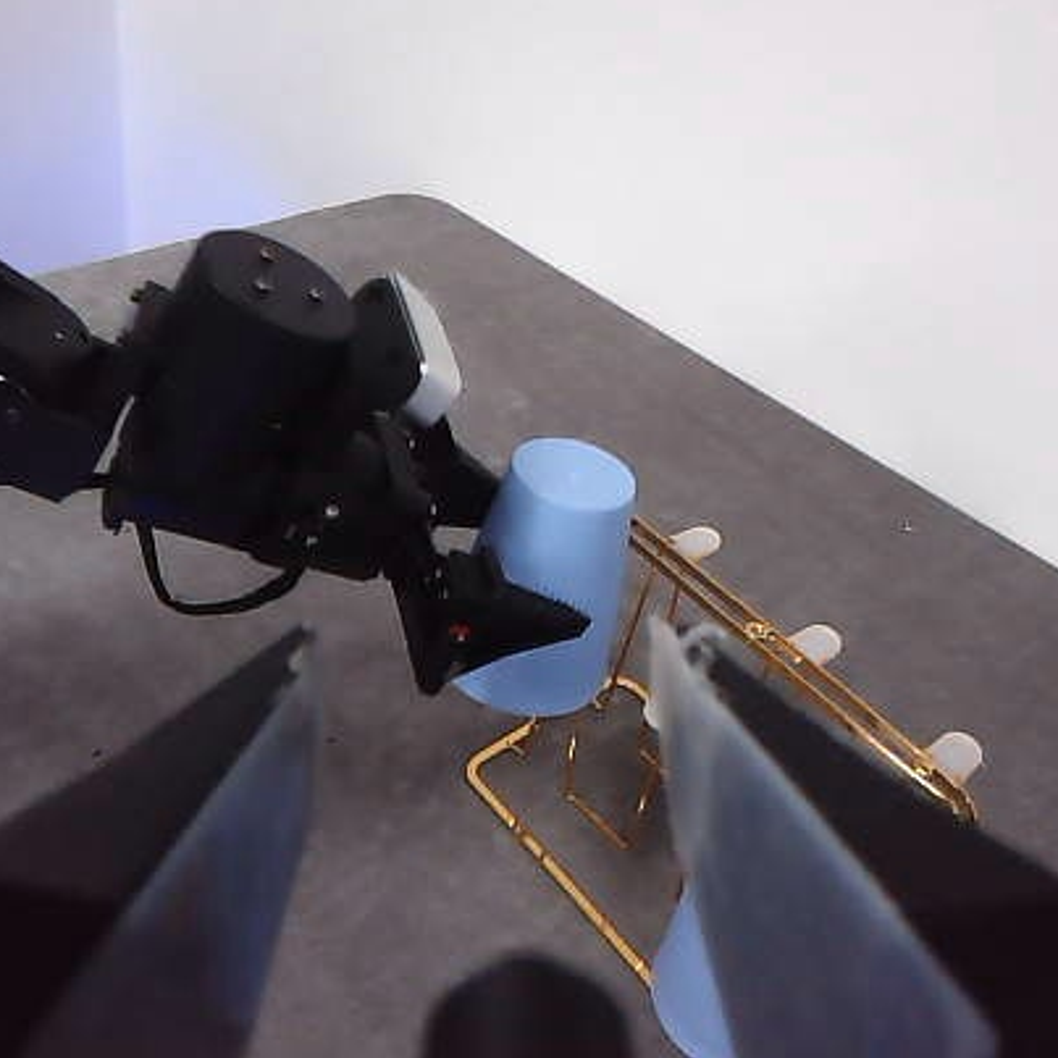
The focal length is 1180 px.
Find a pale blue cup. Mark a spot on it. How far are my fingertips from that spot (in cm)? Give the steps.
Where the fingertips would meet: at (520, 711), depth ≈ 12.3 cm
Pale blue cup: at (557, 523), depth ≈ 42.9 cm
Ahead = object depth - fingertip depth = 42.9 - 12.3 = 30.6 cm
Right of the fingertips ≈ 1.6 cm
Down from the fingertips ≈ 0.6 cm
Straight-line distance = √(ahead² + right² + down²) = √(30.6² + 1.6² + 0.6²) = 30.6 cm
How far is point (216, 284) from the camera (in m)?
0.371
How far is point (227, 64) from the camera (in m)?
1.319
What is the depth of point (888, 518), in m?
0.889
